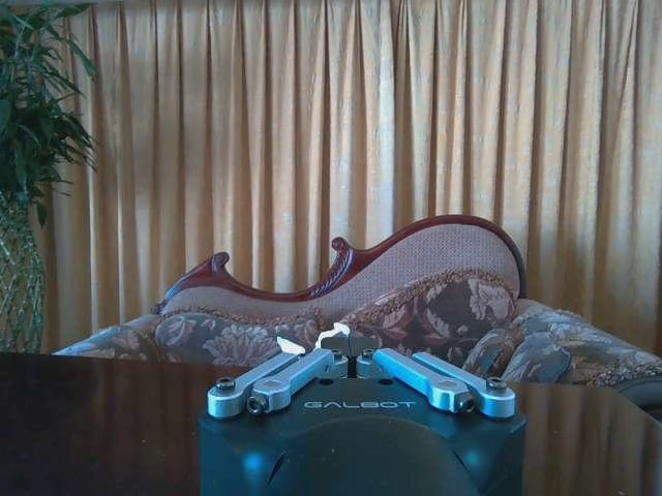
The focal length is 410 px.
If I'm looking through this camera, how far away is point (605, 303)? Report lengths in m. 2.240
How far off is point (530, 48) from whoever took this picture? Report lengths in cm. 219.9
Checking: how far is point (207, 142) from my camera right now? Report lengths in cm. 242.8
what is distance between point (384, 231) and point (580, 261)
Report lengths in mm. 1106
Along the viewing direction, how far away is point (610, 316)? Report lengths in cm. 224.4
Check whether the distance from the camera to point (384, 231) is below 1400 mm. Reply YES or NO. NO
